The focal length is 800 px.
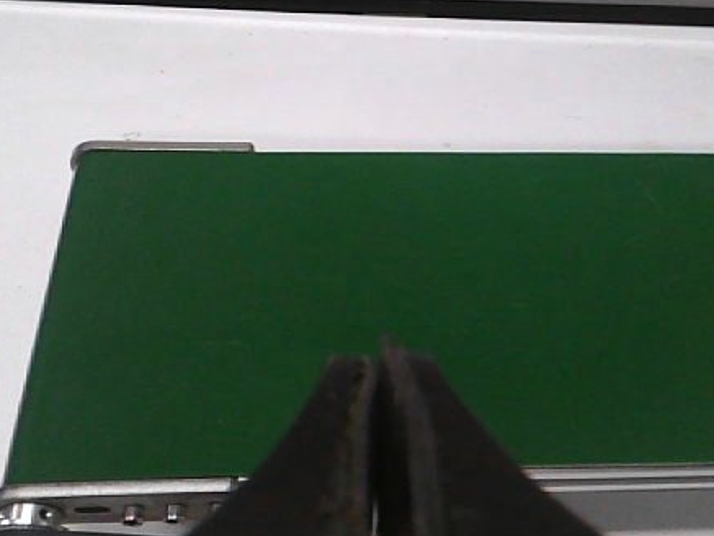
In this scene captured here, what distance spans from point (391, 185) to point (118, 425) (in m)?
0.15

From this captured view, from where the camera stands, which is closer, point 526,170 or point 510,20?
point 526,170

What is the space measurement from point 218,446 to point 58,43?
31.9cm

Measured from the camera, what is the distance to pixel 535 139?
0.47 meters

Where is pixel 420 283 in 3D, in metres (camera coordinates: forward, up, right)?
(0.325, -0.006, 0.026)

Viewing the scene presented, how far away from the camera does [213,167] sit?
353 millimetres

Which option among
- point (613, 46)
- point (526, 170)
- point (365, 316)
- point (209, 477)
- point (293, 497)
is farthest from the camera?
point (613, 46)

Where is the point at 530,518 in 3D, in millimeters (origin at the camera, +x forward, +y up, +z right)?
(75, -23, 16)

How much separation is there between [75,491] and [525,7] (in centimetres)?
41.6

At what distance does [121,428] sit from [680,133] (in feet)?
1.20

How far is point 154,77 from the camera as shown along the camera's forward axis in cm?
47.9

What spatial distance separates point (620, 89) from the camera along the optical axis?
49.9 centimetres

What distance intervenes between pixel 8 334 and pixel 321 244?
0.16 m

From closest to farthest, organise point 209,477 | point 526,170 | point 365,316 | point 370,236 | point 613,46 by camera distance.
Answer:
point 209,477 → point 365,316 → point 370,236 → point 526,170 → point 613,46

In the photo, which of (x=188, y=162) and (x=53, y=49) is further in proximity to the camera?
(x=53, y=49)

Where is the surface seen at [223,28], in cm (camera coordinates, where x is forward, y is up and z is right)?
(50.8, 15.3, -8.6)

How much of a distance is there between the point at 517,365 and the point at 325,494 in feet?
0.77

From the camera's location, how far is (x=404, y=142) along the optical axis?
1.518ft

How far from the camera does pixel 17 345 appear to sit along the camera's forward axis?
37.3 centimetres

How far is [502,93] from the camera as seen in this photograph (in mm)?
490

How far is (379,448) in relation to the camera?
0.11m

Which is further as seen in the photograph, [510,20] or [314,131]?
[510,20]

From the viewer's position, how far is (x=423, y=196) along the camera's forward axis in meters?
0.35
